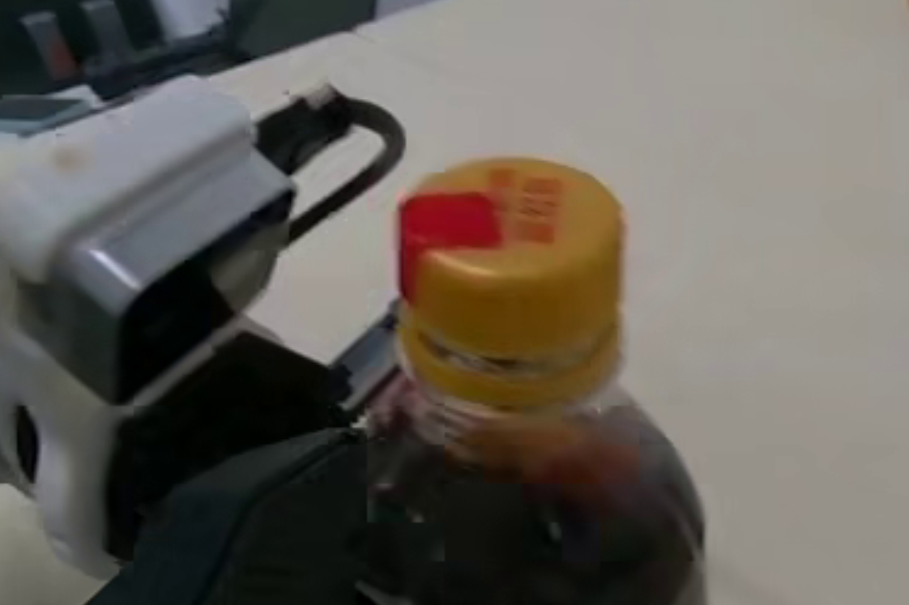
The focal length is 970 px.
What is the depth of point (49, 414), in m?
0.174
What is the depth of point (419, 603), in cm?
14.8
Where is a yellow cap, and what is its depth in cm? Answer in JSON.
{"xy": [511, 239], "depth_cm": 12.2}
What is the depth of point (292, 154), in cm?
19.3
